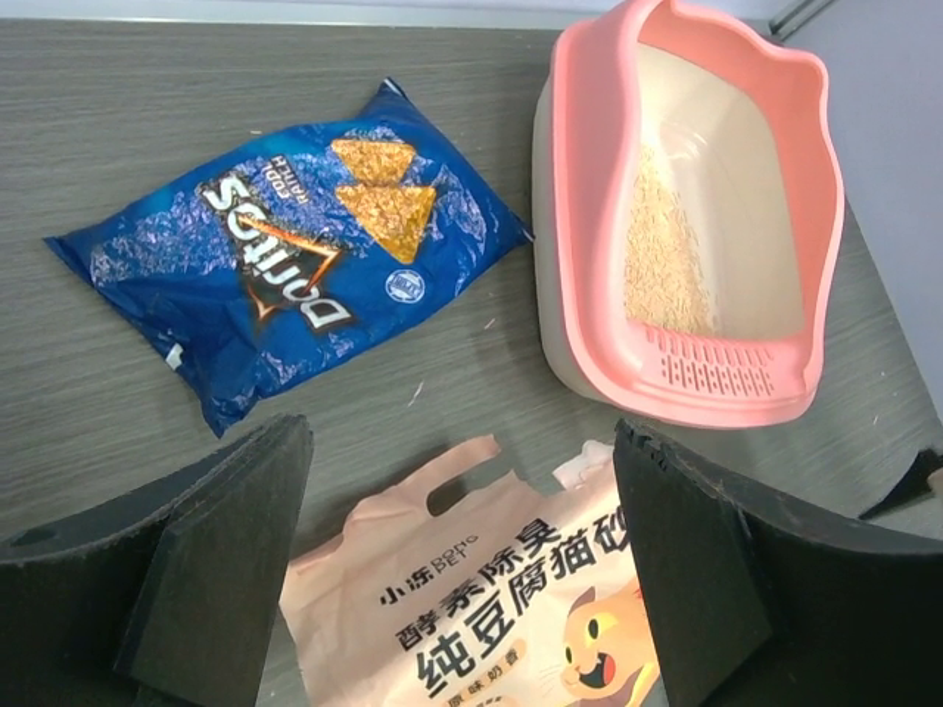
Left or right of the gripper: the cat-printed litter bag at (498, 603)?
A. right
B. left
A. right
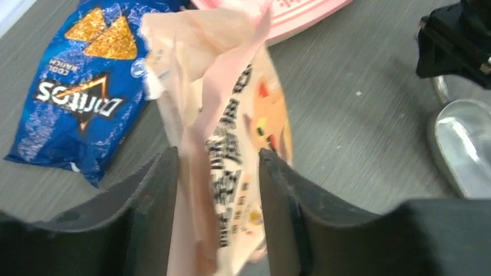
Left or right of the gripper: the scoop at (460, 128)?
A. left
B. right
B. right
